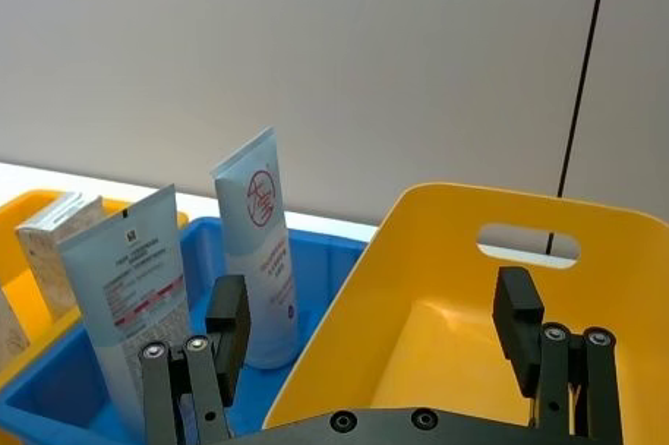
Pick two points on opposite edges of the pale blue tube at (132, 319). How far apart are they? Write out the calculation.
True size: about 5.8 cm
Edge pixels: (88, 334), (187, 301)
Size in the image = sqrt((187 - 88)^2 + (334 - 301)^2) = 104 px
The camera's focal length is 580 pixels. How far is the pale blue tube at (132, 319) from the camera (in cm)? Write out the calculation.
Depth = focal length * true size / size in the image = 580 * 5.8 / 104 = 32.3 cm
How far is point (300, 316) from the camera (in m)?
0.504
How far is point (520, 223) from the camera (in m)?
0.416
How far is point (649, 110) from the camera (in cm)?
47.2
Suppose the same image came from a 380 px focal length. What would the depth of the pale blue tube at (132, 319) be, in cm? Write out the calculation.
Depth = focal length * true size / size in the image = 380 * 5.8 / 104 = 21.2 cm
